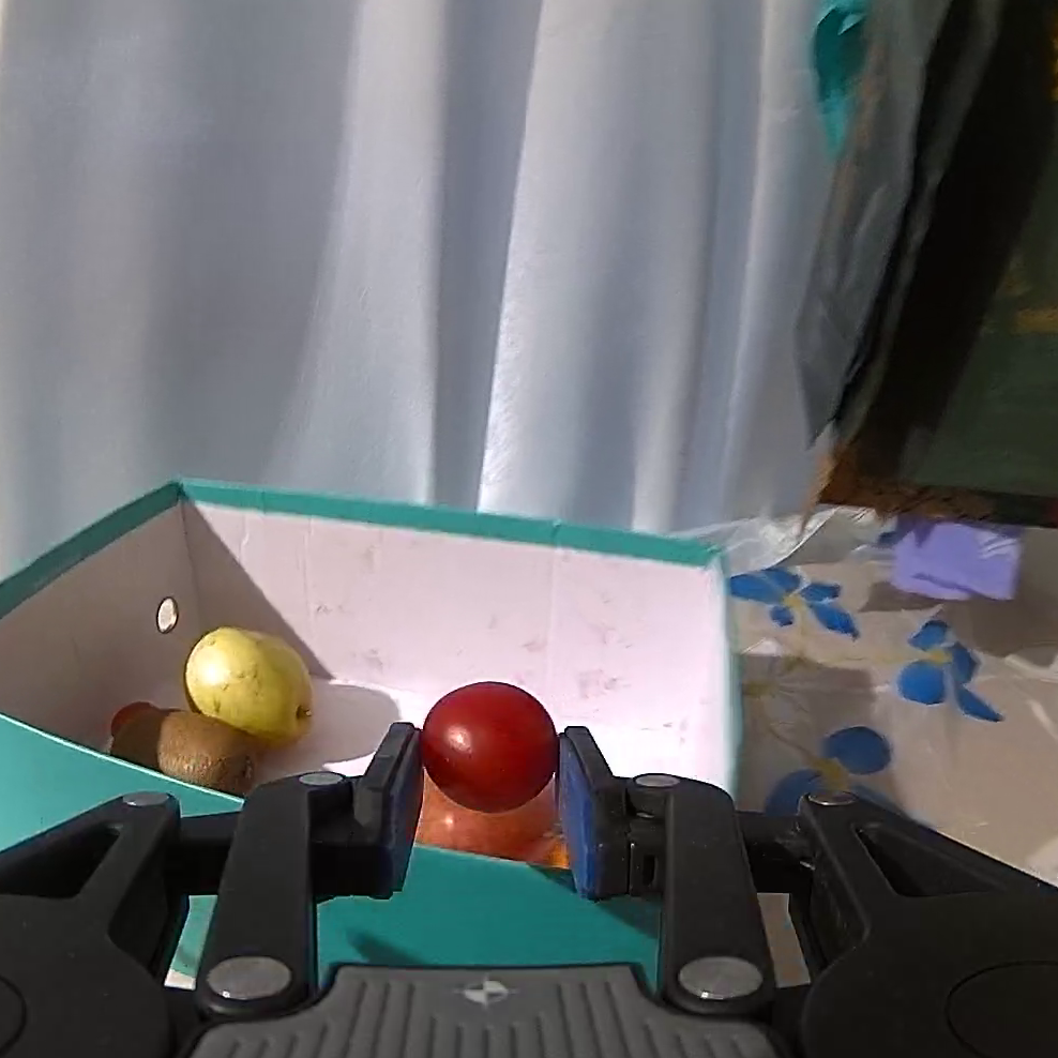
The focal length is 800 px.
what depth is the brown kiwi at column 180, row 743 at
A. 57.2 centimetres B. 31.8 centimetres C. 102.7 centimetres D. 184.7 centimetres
B
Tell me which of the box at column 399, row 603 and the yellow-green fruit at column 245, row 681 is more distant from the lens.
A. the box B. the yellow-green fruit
A
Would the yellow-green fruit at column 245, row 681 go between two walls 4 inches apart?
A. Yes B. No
A
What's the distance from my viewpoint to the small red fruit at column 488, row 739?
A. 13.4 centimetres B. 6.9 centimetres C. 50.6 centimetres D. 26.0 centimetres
A
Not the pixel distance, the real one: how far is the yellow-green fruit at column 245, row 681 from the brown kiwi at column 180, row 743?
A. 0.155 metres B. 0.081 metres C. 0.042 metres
C
